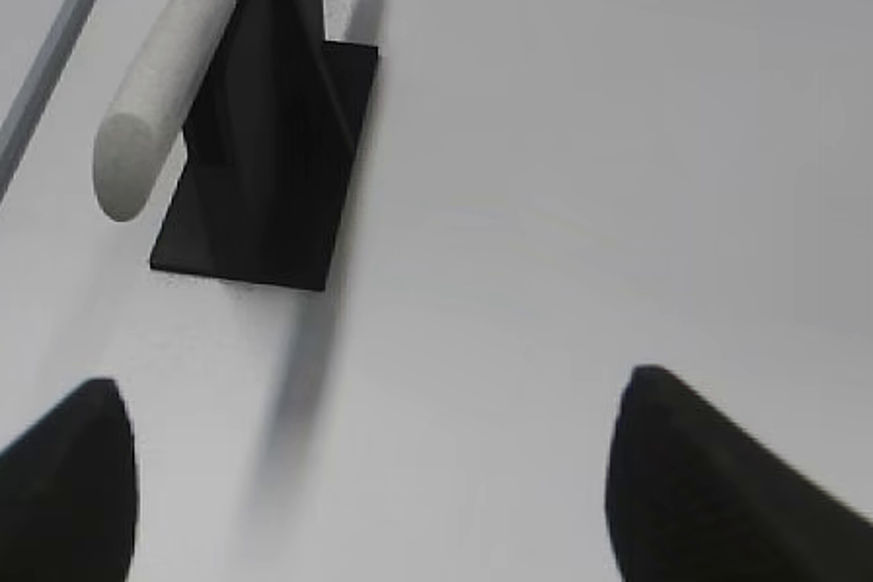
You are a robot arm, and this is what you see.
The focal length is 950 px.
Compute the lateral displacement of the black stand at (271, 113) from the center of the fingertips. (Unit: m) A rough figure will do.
0.04 left
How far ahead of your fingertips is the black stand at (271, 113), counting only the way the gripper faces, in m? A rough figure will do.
0.29
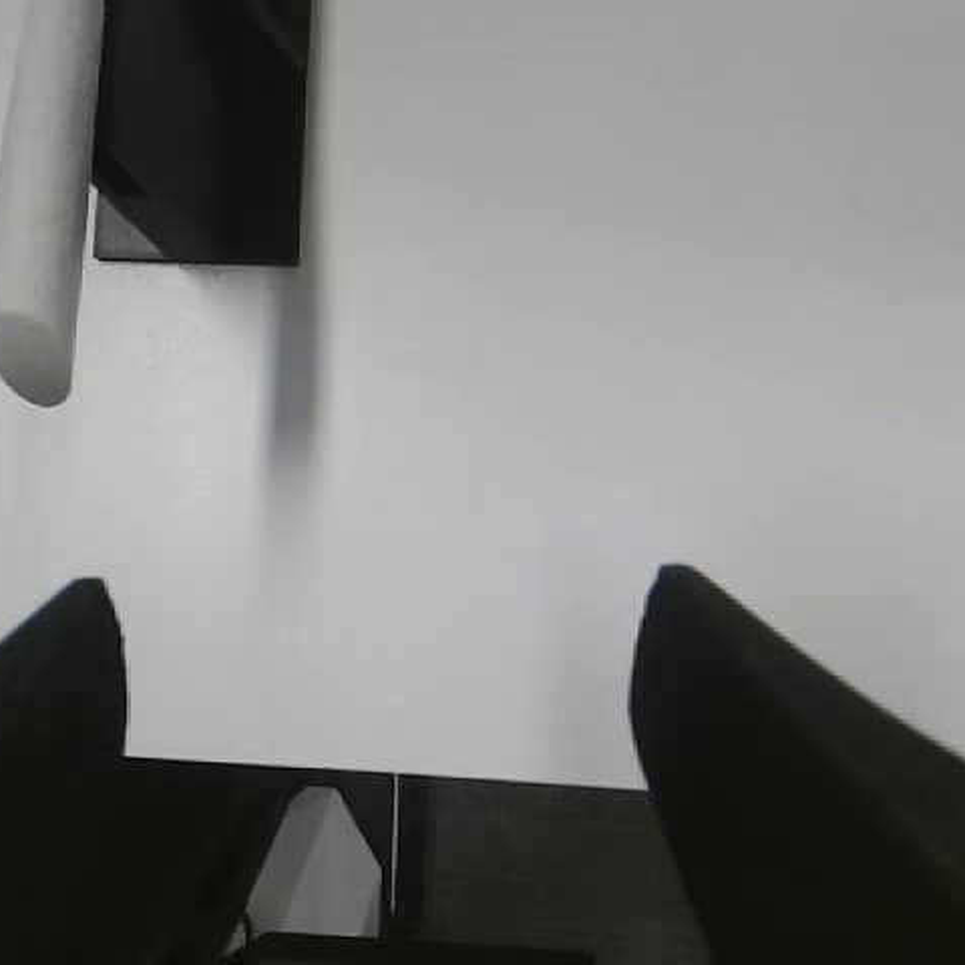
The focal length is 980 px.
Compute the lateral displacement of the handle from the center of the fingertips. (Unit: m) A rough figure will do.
0.08 left
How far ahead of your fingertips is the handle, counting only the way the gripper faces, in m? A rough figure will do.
0.14
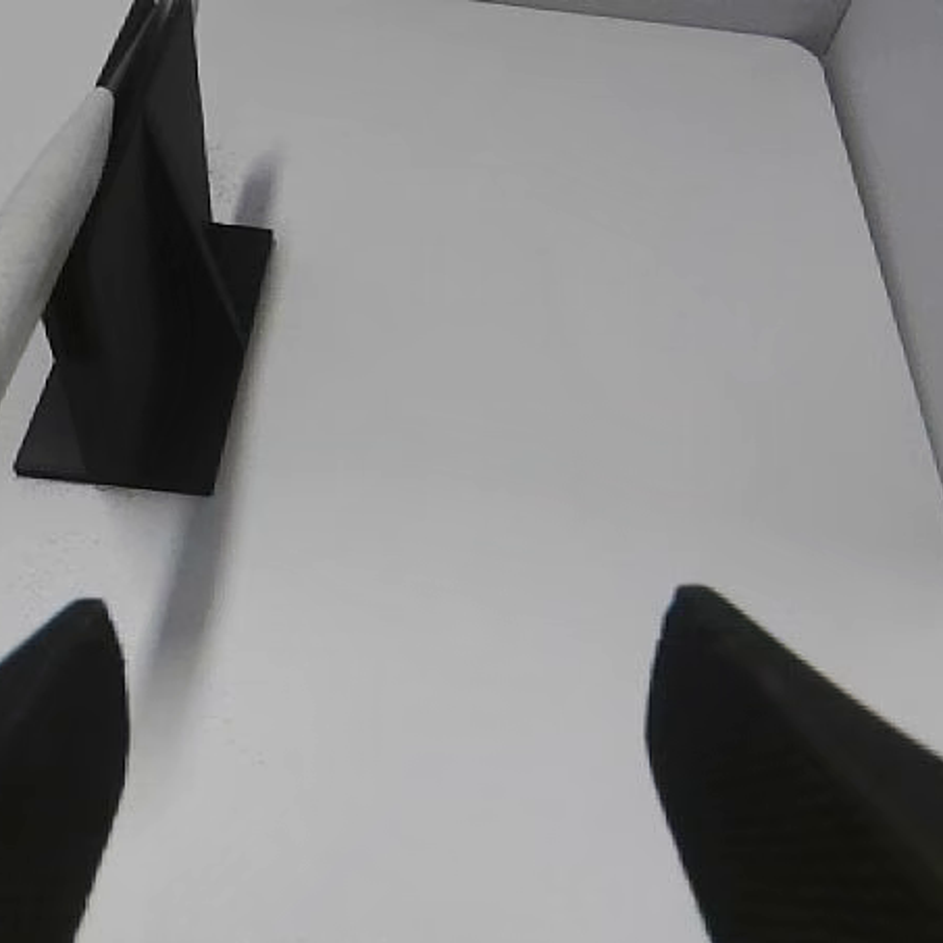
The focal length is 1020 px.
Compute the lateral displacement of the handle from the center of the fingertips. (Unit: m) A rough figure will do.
0.10 left
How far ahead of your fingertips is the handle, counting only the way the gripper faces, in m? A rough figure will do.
0.17
